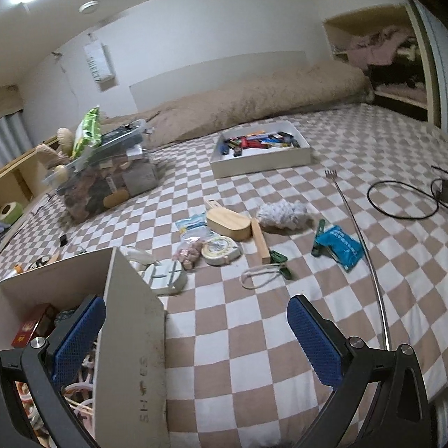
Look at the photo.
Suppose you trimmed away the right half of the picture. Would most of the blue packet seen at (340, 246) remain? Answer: no
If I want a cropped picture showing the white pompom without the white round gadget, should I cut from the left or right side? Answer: left
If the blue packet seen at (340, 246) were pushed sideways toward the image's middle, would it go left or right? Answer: left
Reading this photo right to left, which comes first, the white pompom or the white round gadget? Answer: the white pompom
